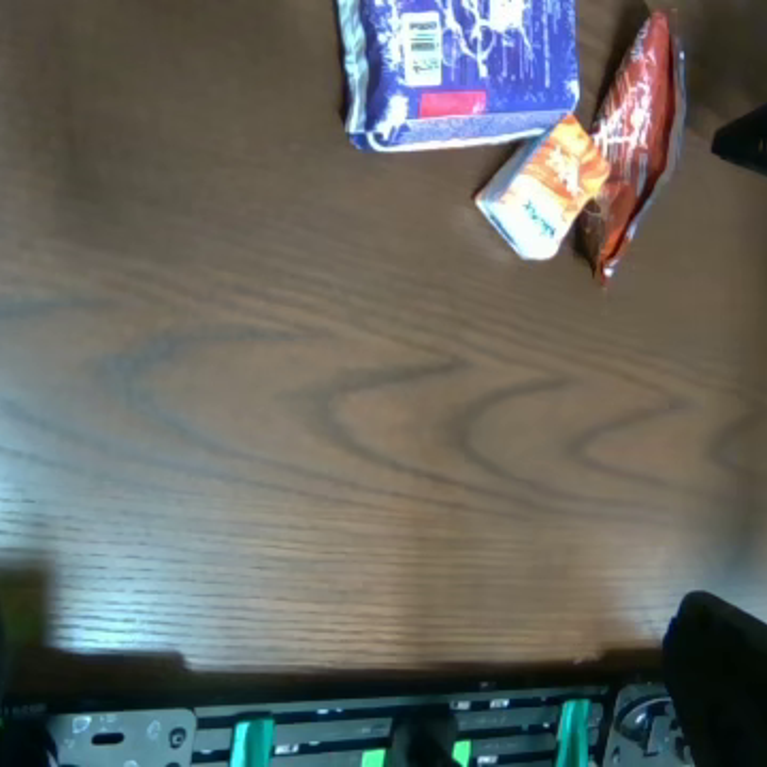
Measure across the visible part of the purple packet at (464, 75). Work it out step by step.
Physical size ≈ 12.4 cm
Endpoints: (348, 75), (576, 75)
Size in pixels = 576 − 348 = 228 px
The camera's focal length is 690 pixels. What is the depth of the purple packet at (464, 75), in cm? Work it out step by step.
Distance = focal length × physical size / size in pixels = 690 × 12.4 / 228 = 37.5 cm
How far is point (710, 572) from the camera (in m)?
0.558
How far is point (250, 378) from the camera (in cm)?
38.1
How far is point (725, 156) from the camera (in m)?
0.422
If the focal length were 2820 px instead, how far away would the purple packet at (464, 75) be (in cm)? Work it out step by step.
Distance = focal length × physical size / size in pixels = 2820 × 12.4 / 228 = 153.4 cm
